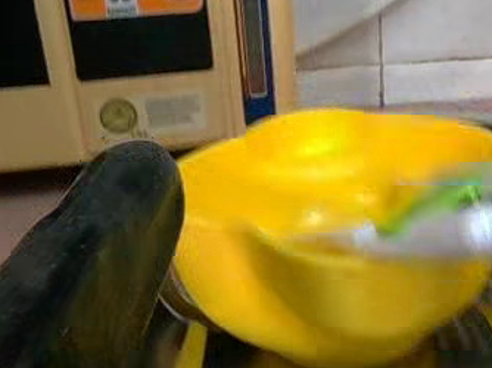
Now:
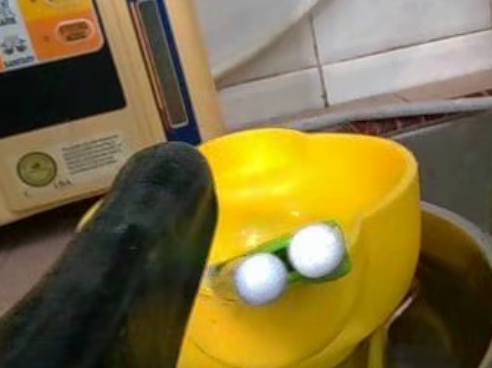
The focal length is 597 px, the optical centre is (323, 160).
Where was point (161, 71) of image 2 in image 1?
[250, 41]
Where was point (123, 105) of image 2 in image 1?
[209, 66]
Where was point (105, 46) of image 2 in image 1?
[203, 8]
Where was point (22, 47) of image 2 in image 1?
out of view
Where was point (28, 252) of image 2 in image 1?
hidden
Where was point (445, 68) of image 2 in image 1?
out of view
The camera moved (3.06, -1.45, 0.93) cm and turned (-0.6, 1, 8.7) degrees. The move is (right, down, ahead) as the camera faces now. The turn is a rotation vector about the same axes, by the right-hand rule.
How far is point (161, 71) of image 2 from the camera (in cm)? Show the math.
In image 1: (250, 41)
Lens distortion: small
Corrected for the turn = (250, 41) rotated by (0.6, -1, -8.7) degrees = (222, 47)
Disparity in x = 222 - 161 = 61 px
Pixels from centre = 222 - 323 = -101 px
Depth = (focal length × move right - pixels from centre × move ahead) / disparity = (597 × 3.06 - (-101) × 0.93) / 61 = (1826.82 - (-93.93)) / 61 = 1920.75 / 61 = 31.5 cm
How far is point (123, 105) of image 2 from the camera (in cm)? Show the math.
In image 1: (209, 66)
Lens distortion: small
Corrected for the turn = (209, 66) rotated by (0.6, -1, -8.7) degrees = (185, 78)
Disparity in x = 185 - 123 = 62 px
Pixels from centre = 185 - 323 = -138 px
Depth = (focal length × move right - pixels from centre × move ahead) / disparity = (597 × 3.06 - (-138) × 0.93) / 62 = (1826.82 - (-128.34)) / 62 = 1955.16 / 62 = 31.5 cm
